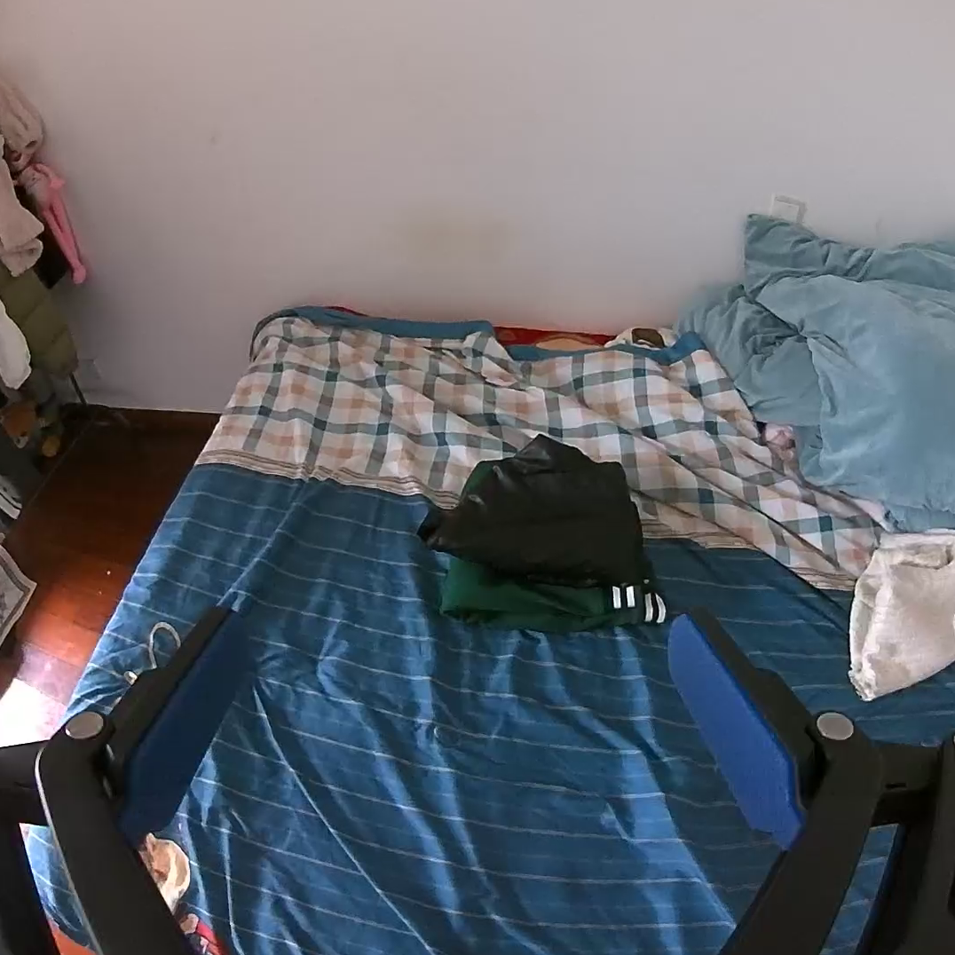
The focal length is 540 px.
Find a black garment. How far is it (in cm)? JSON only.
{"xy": [547, 511], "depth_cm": 81.4}
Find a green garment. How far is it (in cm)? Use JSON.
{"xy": [473, 591], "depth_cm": 78.0}
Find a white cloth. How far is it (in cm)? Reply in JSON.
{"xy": [882, 648], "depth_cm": 65.2}
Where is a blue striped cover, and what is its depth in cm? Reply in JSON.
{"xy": [423, 800], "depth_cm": 60.0}
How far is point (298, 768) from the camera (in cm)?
62.3
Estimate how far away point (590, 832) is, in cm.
55.7
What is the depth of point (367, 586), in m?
0.848
